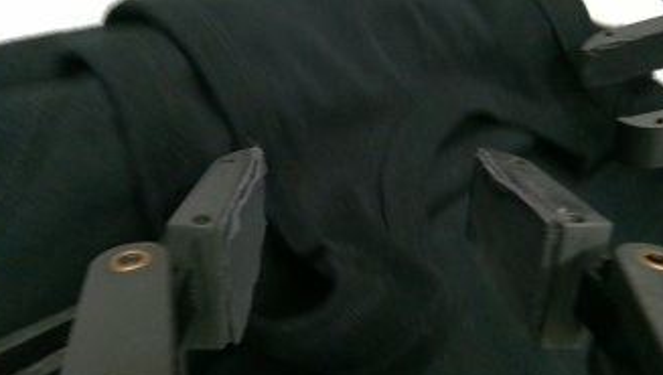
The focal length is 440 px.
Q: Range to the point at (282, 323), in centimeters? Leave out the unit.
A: 10.4
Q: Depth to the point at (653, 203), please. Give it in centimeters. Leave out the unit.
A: 20.0
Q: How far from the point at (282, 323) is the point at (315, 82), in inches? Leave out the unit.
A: 2.9
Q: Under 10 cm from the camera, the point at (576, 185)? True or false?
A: false
